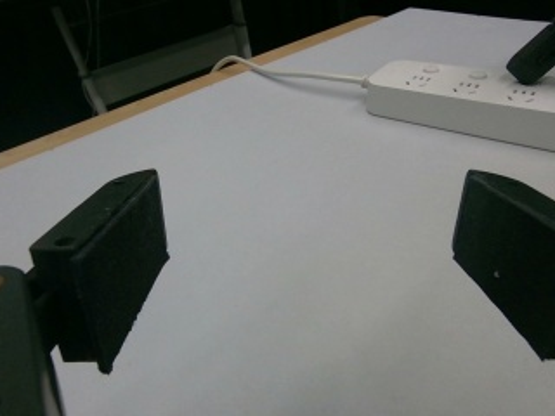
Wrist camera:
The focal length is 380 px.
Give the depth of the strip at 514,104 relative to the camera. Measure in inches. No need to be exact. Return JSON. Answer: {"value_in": 11}
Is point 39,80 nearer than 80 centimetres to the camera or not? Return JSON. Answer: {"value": false}
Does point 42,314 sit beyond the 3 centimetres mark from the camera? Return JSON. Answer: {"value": true}
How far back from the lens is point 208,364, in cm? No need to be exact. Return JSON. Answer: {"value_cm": 19}
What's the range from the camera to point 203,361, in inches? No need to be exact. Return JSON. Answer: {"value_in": 8}
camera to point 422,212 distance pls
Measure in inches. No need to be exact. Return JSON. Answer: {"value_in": 10}
